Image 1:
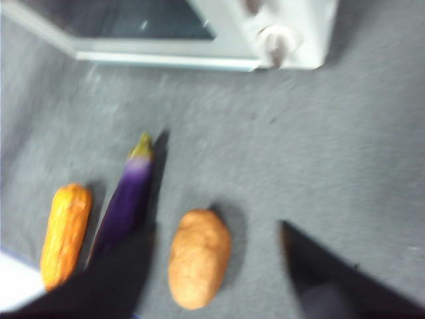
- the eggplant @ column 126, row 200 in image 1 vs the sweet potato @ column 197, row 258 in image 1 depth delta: 0.08m
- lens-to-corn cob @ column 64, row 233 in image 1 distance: 0.37m
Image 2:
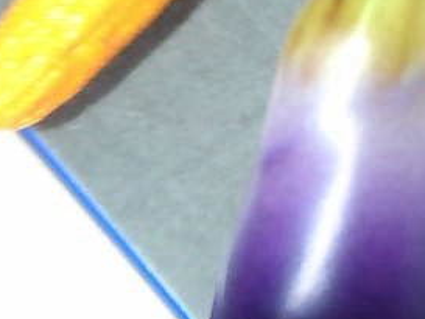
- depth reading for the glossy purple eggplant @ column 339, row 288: 0.10m
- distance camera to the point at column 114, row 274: 0.33m
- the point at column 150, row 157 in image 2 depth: 0.33m
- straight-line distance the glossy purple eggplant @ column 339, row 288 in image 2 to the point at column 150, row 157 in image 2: 0.24m
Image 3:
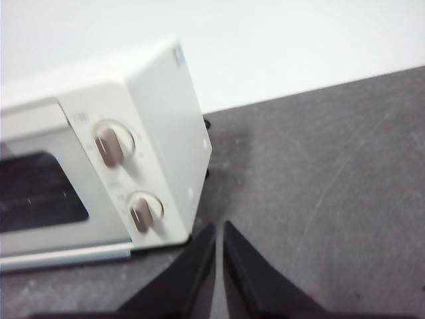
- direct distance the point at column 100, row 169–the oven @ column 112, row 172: 0.01m
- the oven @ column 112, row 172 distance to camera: 0.28m
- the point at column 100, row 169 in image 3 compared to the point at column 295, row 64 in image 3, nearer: the point at column 100, row 169 in image 3
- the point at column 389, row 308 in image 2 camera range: 0.10m
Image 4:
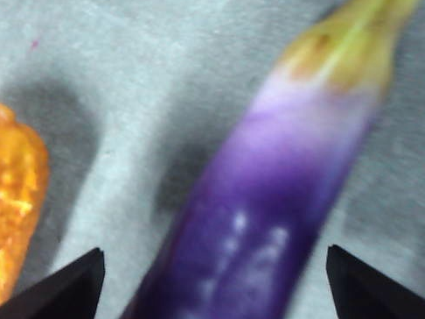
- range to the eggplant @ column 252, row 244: 0.10m
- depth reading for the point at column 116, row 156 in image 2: 0.34m
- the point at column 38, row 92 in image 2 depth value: 0.31m
